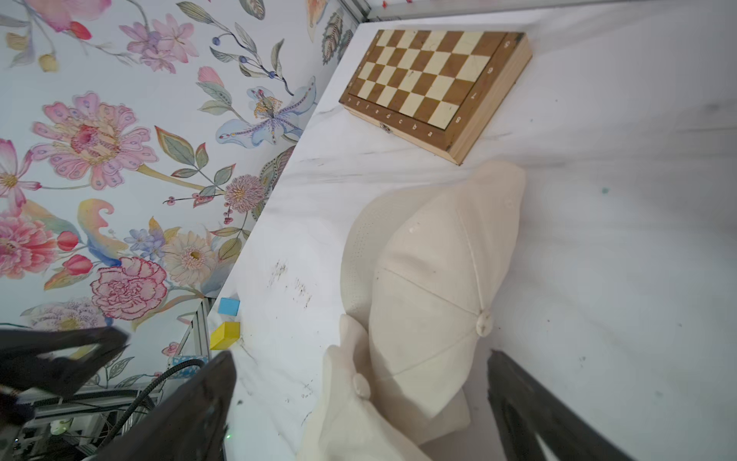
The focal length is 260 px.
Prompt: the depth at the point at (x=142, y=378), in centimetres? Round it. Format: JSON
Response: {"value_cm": 68}

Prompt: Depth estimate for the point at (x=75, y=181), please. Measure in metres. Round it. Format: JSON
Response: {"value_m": 0.45}

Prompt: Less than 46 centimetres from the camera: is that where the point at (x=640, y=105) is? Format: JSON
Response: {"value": true}

